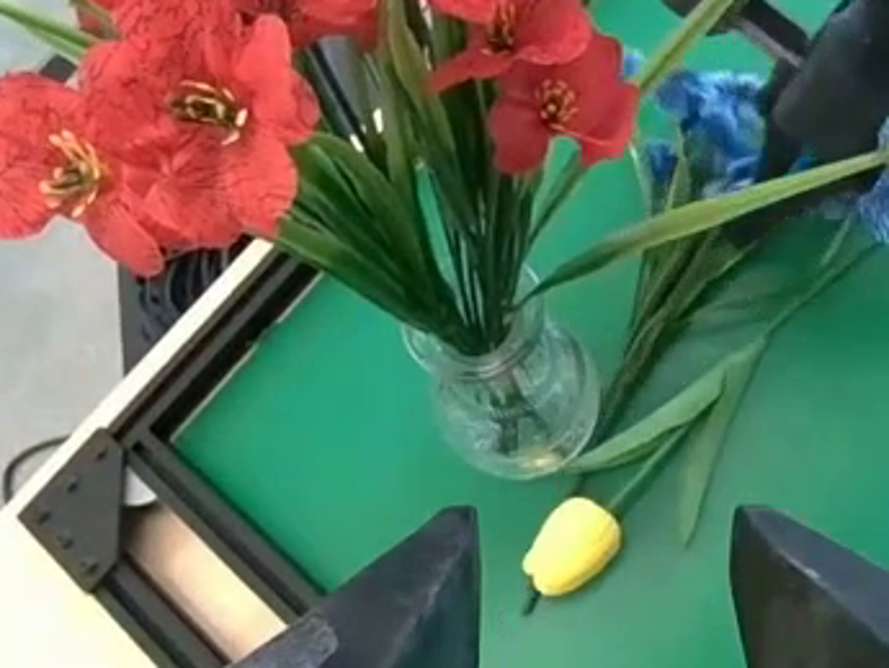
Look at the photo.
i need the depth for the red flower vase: The camera's distance to the red flower vase comes out to 31.8 centimeters.
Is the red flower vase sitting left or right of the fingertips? From the hand's current position, the red flower vase is to the left.
